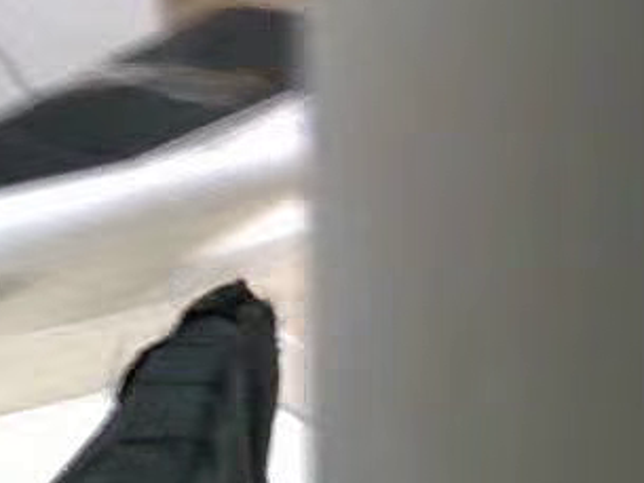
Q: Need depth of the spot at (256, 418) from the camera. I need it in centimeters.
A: I'd say 8.7 centimeters.
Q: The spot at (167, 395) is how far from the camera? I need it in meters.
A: Somewhere near 0.078 meters.
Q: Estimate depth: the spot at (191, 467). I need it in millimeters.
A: 70 millimeters.
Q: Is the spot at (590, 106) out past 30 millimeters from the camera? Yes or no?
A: yes
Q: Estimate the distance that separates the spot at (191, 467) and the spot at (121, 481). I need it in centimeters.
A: Just about 0.5 centimeters.
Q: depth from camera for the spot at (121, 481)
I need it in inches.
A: It's roughly 2.7 inches from the lens.
